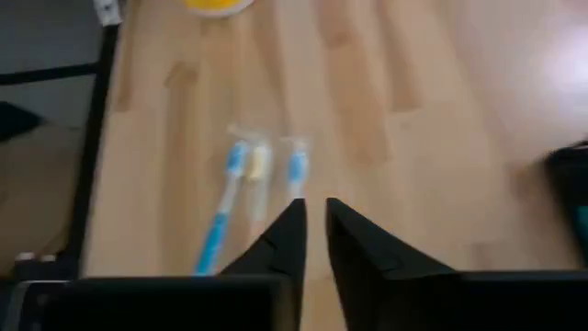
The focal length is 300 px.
From where the picture was taken, the spot at (15,182) is about 10.9 inches away.
The distance from the camera to the spot at (170,29) is 13.5 inches.
The spot at (366,21) has a depth from the camera of 13.1 inches.
Weighing the spot at (212,42) against the spot at (390,139) for camera distance, the nearer is the spot at (390,139).
A string stretched from the spot at (15,182) to the spot at (569,31) would measure 22.3 inches.
